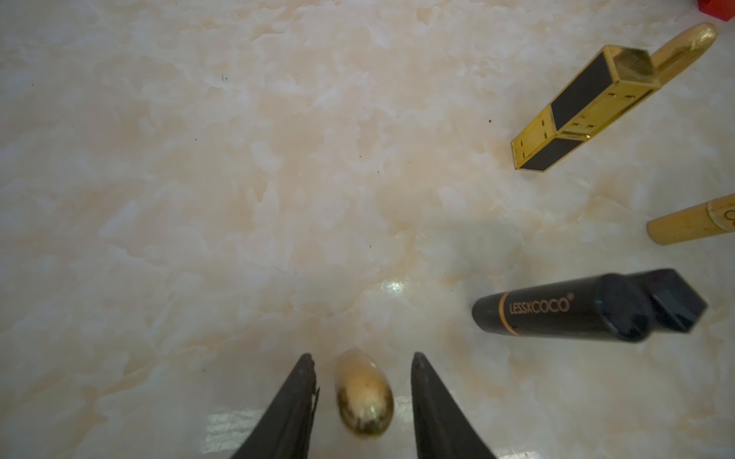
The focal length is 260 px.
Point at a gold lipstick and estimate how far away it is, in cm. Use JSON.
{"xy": [624, 74], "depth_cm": 12.0}
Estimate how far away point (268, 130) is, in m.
0.178
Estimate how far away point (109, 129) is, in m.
0.166
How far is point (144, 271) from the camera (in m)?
0.142
